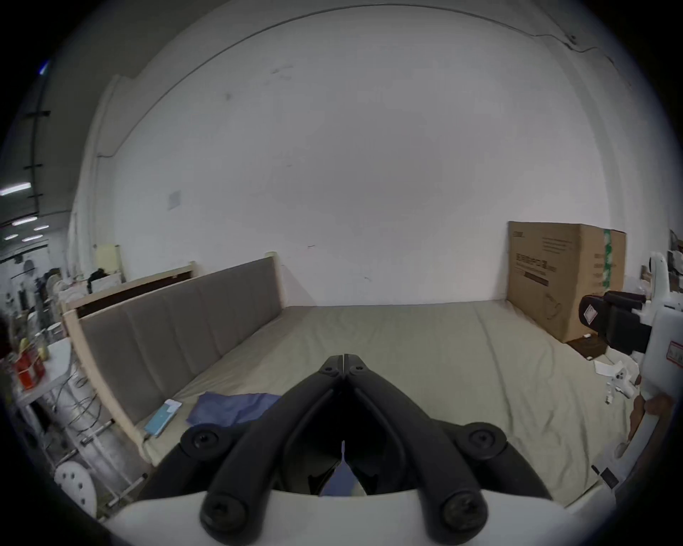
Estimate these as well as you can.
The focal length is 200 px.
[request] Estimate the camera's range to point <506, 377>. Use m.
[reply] 0.446 m.
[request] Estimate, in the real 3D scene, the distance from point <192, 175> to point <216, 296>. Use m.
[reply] 1.315 m.
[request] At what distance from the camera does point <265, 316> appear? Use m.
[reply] 1.099 m.
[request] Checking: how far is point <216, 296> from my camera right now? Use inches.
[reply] 29.9 in.
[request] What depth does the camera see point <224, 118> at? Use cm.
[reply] 113.0 cm.
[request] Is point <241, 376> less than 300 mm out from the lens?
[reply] No.
